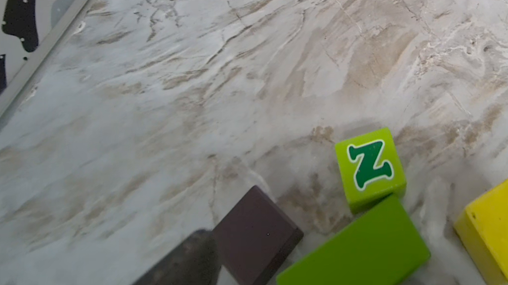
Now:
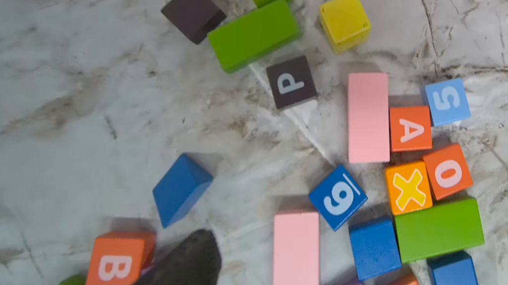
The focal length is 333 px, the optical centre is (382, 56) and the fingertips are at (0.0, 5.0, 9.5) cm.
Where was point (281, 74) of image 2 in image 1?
out of view
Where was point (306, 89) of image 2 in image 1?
out of view
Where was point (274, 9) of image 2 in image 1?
[382, 217]
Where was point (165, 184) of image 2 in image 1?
out of view
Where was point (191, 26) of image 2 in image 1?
[250, 269]
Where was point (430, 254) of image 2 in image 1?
out of view
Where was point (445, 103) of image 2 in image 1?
out of view
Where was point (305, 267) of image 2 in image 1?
out of view
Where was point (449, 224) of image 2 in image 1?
out of view
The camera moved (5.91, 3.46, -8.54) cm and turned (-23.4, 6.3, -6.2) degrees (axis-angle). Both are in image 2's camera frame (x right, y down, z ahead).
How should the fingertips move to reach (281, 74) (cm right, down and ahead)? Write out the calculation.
Match in image 1: out of view, so can't triangulate
Depth: about 23.7 cm
Right of the camera = (x - centre x) * depth / focal length = (281 - 382) * 23.7 / 333 = -7.2 cm
Down from the camera = (y - centre y) * depth / focal length = (74 - 56) * 23.7 / 333 = 1.3 cm
From the fingertips = (right, down, depth) - fingertips = (-7.2, 1.3, 23.7) - (0.0, 5.0, 9.5) = (-7.2, -3.7, 14.2) cm
Between the fingers? no
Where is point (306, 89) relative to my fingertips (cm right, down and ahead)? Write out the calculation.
Match in image 1: out of view, so can't triangulate
Depth: about 23.7 cm
Right of the camera = (x - centre x) * depth / focal length = (306 - 382) * 23.7 / 333 = -5.4 cm
Down from the camera = (y - centre y) * depth / focal length = (89 - 56) * 23.7 / 333 = 2.3 cm
From the fingertips = (right, down, depth) - fingertips = (-5.4, 2.3, 23.7) - (0.0, 5.0, 9.5) = (-5.4, -2.7, 14.2) cm
Between the fingers? no
